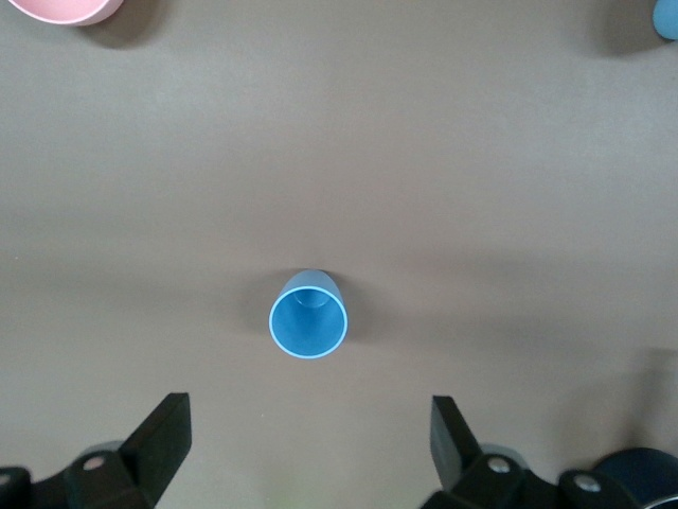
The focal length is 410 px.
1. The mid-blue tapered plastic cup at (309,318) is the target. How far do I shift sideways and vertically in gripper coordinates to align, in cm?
Left: 2.4 cm and down: 5.3 cm.
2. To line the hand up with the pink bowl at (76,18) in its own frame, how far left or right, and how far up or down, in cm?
Left: 24.5 cm and up: 26.3 cm.
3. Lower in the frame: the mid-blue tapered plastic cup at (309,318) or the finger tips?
The finger tips.
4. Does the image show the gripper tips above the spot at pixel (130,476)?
Yes.
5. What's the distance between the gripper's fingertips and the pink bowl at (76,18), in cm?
44.8 cm.
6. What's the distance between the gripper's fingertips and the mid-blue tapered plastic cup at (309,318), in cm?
32.9 cm.
